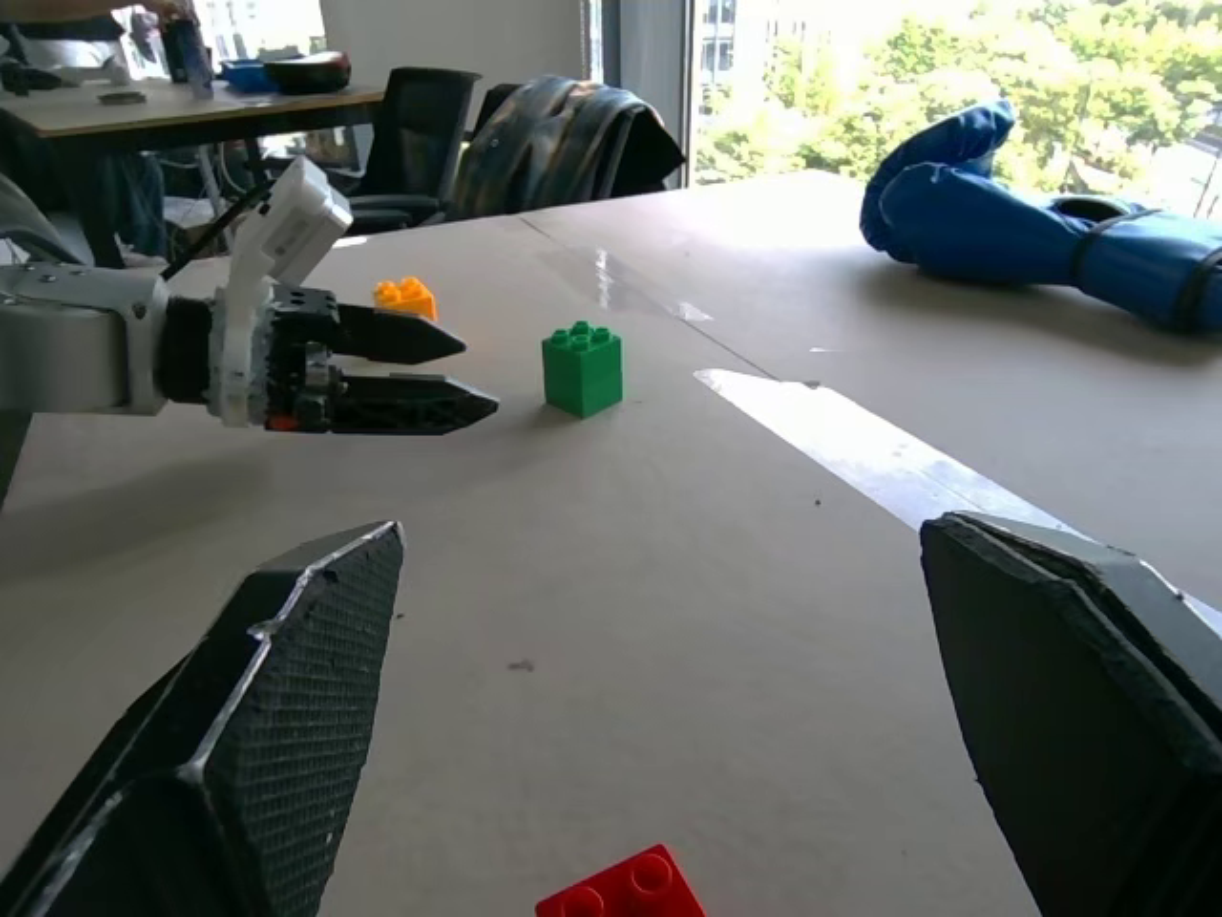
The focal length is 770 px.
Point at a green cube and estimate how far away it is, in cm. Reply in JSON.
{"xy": [583, 358], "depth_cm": 39.2}
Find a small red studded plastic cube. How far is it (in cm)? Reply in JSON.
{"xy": [642, 887], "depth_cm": 16.3}
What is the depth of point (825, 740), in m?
0.230
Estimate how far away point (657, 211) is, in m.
0.799
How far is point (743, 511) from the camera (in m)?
0.337
